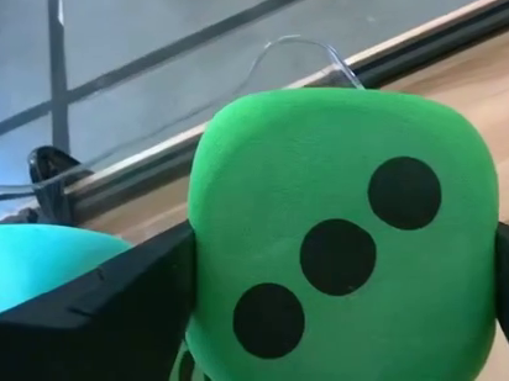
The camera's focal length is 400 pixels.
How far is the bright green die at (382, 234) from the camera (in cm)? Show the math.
Real size ≈ 7.0 cm
Edge pixels: (197, 234), (493, 234)
Apparent size = 493 − 197 = 296 px
Distance = focal length × real size ÷ apparent size = 400 × 7.0 ÷ 296 = 9.5 cm
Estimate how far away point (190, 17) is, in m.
1.672
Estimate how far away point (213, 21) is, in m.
1.630
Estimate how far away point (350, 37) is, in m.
1.439
